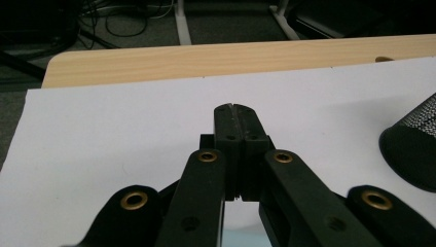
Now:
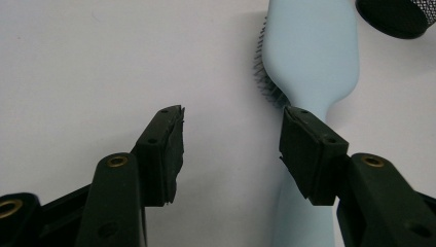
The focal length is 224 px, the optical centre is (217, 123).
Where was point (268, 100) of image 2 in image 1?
out of view
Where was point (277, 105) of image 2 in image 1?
out of view
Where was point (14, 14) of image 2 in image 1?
[58, 170]
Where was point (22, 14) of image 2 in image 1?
[64, 169]
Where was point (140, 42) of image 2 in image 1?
hidden
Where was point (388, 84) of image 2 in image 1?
out of view
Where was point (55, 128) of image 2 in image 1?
out of view
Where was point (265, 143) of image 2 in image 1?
out of view
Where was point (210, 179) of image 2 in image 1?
out of view
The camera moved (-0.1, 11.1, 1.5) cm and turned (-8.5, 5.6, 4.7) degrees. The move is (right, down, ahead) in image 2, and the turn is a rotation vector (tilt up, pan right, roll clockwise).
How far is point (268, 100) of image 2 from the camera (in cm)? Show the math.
Same point in image 1: out of view, so can't triangulate
Estimated depth ≈ 17.3 cm
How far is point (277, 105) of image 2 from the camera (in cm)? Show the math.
Same point in image 1: out of view, so can't triangulate
Estimated depth ≈ 17.2 cm
